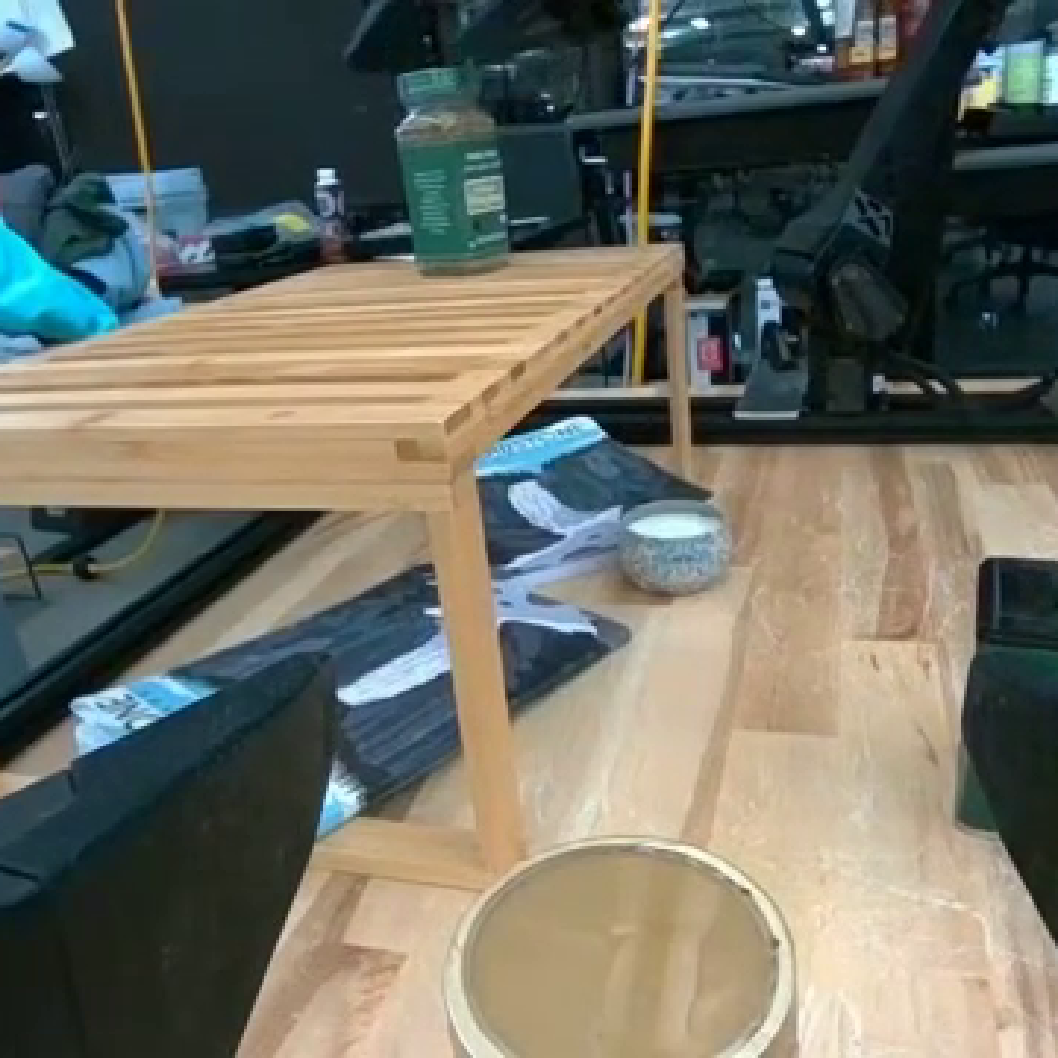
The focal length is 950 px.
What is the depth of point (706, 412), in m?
0.779
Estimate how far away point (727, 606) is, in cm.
50.5
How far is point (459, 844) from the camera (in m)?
0.346
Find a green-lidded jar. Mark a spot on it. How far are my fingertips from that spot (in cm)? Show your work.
Where the fingertips would meet: pixel (652, 704), depth: about 11.0 cm
Green-lidded jar: pixel (448, 130), depth: about 50.5 cm
Ahead = object depth - fingertip depth = 50.5 - 11.0 = 39.5 cm
Right of the fingertips: about -7.2 cm
Down from the fingertips: about -23.6 cm
Distance = sqrt(ahead^2 + right^2 + down^2) = sqrt(39.5^2 + (-7.2)^2 + (-23.6)^2) = 46.6 cm
